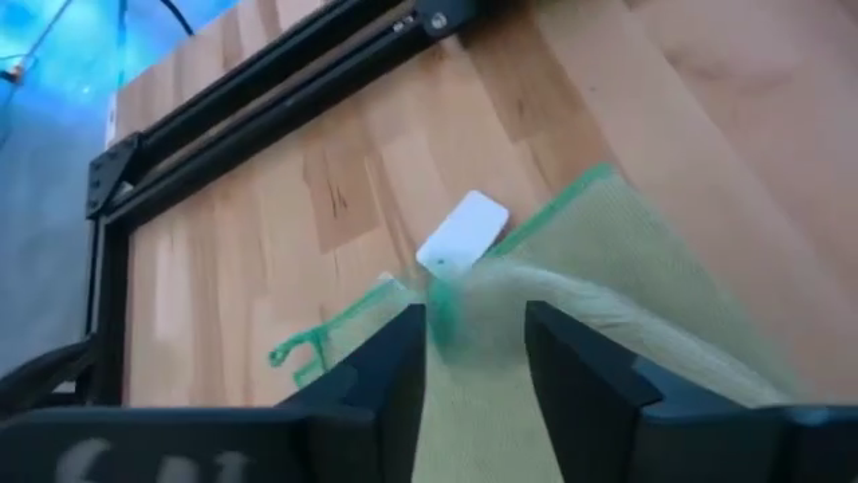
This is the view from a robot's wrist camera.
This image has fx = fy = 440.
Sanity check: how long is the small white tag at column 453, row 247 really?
1.9 inches.

